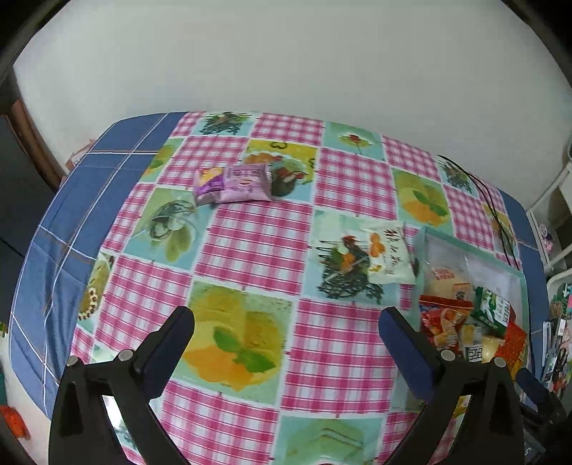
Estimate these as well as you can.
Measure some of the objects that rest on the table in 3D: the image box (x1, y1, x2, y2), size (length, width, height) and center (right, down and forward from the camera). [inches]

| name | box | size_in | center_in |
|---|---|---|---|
| white snack packet | [362, 220, 415, 285] | [3.2, 2.5, 0.7] | [4.9, 0.8, 9.8] |
| purple snack package | [193, 163, 272, 206] | [3.9, 2.0, 1.5] | [-2.7, -2.3, 10.7] |

